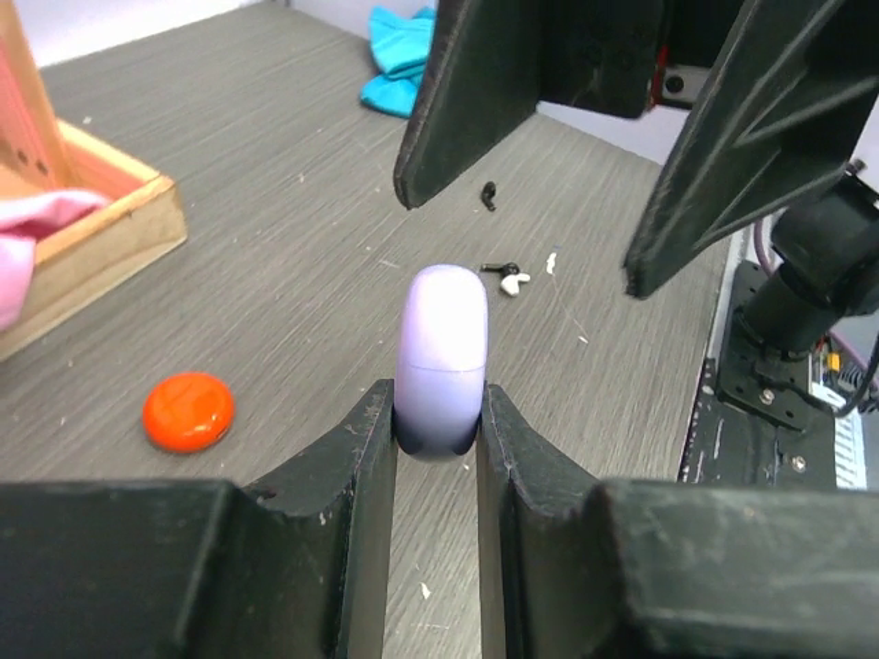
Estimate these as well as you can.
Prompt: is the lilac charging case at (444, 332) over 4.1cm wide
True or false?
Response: false

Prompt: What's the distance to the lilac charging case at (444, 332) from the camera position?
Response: It's about 0.115m away.

